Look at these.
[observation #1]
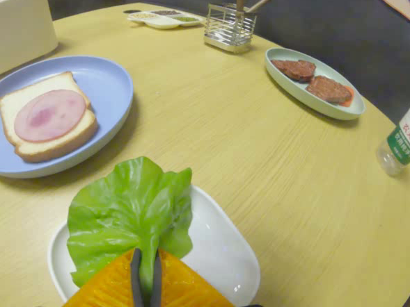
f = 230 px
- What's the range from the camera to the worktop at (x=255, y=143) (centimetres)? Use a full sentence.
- The worktop at (x=255, y=143) appears at a camera distance of 25.6cm.
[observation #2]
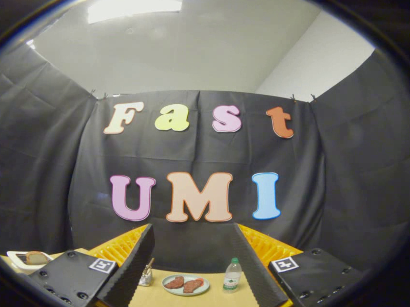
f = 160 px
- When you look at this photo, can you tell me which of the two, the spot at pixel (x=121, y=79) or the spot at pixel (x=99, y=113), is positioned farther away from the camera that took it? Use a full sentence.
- In terms of distance to the camera, between the spot at pixel (x=121, y=79) and the spot at pixel (x=99, y=113) the larger belongs to the spot at pixel (x=121, y=79).
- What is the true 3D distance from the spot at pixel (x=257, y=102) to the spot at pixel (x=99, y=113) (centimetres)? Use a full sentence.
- The segment joining the spot at pixel (x=257, y=102) and the spot at pixel (x=99, y=113) has a length of 127.1cm.
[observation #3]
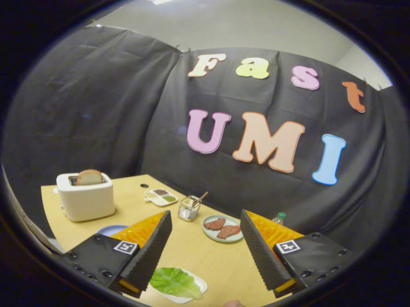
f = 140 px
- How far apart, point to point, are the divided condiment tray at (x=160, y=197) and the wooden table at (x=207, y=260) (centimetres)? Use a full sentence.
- distance from the divided condiment tray at (x=160, y=197) to the wooden table at (x=207, y=260) is roughly 46.7cm
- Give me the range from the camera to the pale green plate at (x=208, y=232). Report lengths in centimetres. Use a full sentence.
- Seen from the camera, the pale green plate at (x=208, y=232) lies at a depth of 48.5cm.
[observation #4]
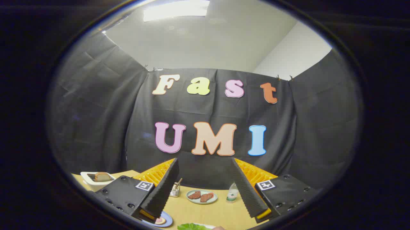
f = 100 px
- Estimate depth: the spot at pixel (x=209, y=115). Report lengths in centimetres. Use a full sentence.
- Along the camera's viewing axis, the spot at pixel (x=209, y=115) is 92.1cm out.
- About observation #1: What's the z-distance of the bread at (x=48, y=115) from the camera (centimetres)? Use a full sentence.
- From the lens, the bread at (x=48, y=115) is about 19.3cm away.
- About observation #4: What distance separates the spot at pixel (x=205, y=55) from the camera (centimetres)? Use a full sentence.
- The distance between the lens and the spot at pixel (x=205, y=55) is 199.6cm.
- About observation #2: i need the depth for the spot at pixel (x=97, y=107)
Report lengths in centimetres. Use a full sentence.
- The depth of the spot at pixel (x=97, y=107) is 108.2cm.
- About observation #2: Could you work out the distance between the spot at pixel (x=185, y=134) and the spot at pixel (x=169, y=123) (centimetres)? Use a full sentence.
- Taking depth into account, the spot at pixel (x=185, y=134) and the spot at pixel (x=169, y=123) are 15.4cm apart.
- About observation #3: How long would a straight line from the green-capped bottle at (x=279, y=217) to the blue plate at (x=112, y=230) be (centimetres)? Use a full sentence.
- As the crow flies, the green-capped bottle at (x=279, y=217) to the blue plate at (x=112, y=230) is 58.2cm.
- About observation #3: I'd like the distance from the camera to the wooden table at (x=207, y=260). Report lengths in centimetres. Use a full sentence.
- Along the camera's viewing axis, the wooden table at (x=207, y=260) is 34.3cm out.
